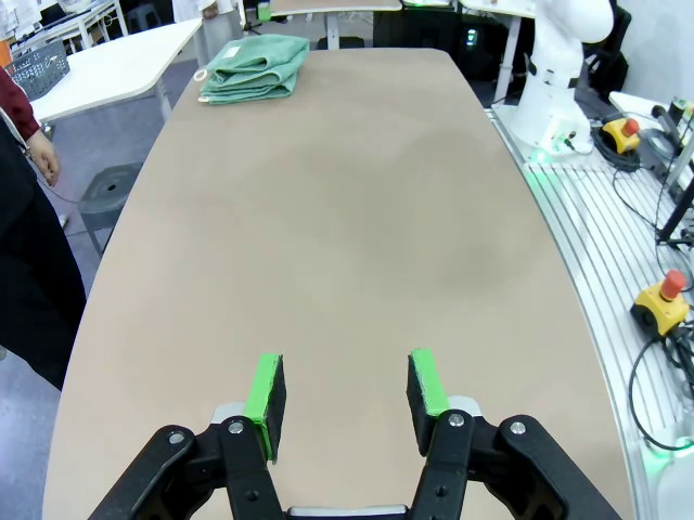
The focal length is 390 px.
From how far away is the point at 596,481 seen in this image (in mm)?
280

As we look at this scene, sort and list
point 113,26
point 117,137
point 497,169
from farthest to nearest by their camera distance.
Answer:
point 113,26 → point 117,137 → point 497,169

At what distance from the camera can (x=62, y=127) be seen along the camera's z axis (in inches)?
98.99

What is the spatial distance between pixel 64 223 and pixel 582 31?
233.1cm

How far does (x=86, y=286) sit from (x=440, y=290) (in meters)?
1.708

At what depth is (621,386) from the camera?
1.542 ft

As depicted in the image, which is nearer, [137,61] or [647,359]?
[647,359]

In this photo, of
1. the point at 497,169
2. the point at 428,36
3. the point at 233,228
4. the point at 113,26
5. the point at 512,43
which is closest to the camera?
the point at 233,228

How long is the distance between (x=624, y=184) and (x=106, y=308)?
1.026 metres

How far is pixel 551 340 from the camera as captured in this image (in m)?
0.377

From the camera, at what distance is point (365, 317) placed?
1.328 ft

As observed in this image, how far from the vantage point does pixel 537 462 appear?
0.272 ft

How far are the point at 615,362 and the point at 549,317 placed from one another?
233mm

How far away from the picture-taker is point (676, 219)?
1.722 feet

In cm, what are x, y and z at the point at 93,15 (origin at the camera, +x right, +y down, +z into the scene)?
(-205.6, -204.9, 225.3)

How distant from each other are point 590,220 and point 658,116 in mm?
522

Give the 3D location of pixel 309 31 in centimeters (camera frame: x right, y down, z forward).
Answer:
(-32.1, -208.6, 306.2)

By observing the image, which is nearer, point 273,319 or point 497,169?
point 273,319

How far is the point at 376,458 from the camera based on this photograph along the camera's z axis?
0.316m

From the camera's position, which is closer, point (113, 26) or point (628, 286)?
point (628, 286)

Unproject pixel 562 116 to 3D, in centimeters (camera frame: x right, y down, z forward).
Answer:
(46.9, -32.5, 72.1)

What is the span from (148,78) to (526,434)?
107.5 cm

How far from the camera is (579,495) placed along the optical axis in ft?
0.226
